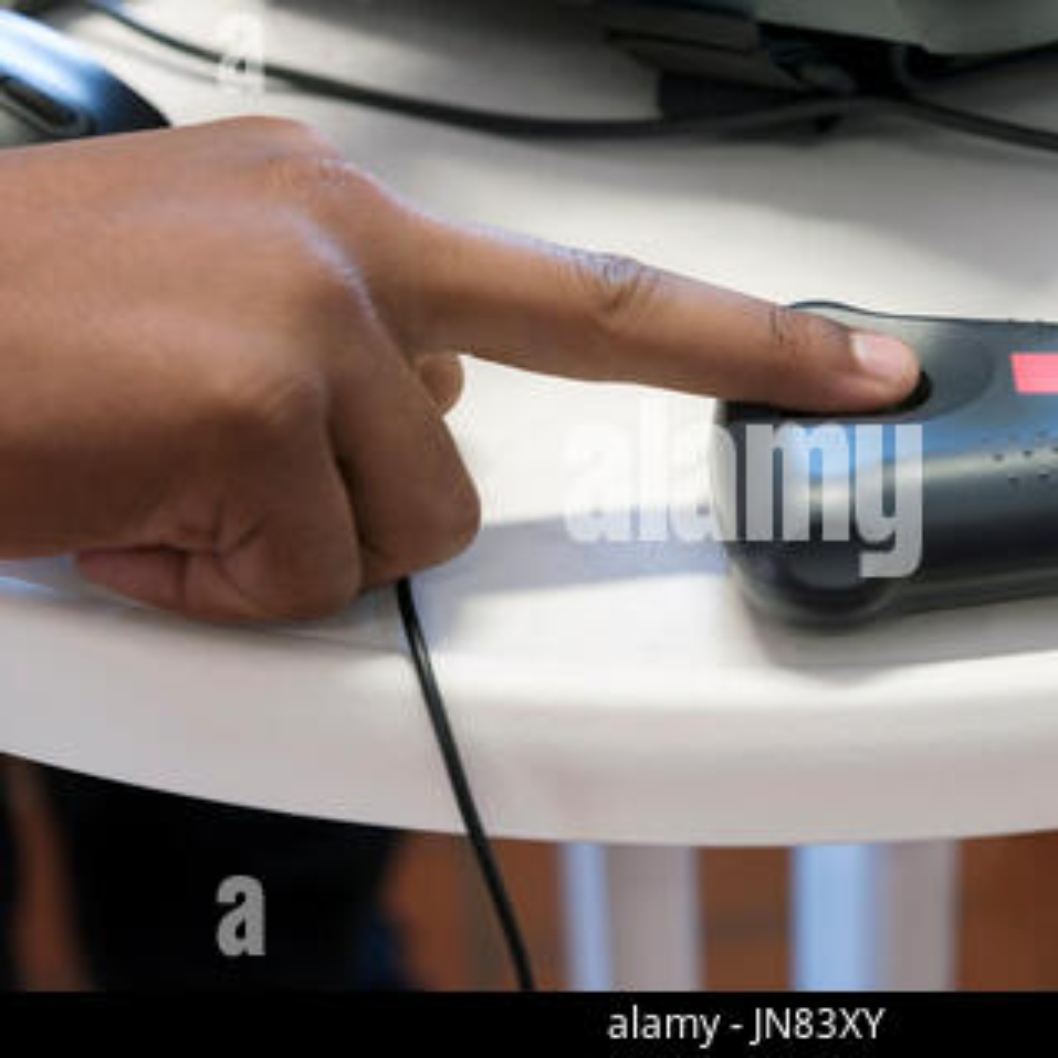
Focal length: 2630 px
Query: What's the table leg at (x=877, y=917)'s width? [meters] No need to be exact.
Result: About 0.04 m.
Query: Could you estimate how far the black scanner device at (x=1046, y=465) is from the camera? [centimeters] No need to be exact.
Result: About 34 cm.
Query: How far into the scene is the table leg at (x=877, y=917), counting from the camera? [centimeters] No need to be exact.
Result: About 64 cm.
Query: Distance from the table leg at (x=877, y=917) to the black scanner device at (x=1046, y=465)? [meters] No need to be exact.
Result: About 0.31 m.
